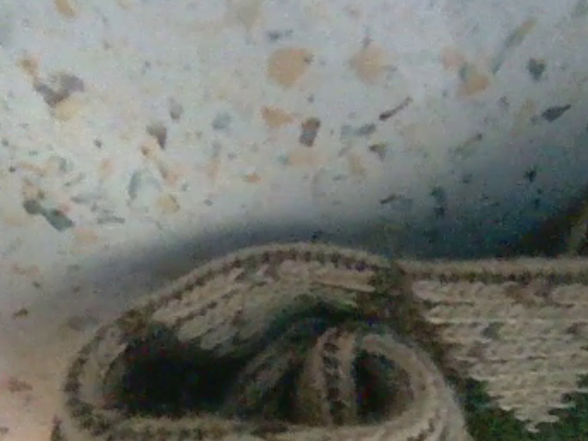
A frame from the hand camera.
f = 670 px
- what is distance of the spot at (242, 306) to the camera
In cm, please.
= 6.8
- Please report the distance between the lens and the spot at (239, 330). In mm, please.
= 70
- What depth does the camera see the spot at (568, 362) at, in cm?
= 6.8
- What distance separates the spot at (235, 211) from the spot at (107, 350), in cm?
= 1.9
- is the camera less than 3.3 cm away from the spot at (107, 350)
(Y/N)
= N
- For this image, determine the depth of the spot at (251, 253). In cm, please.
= 6.8
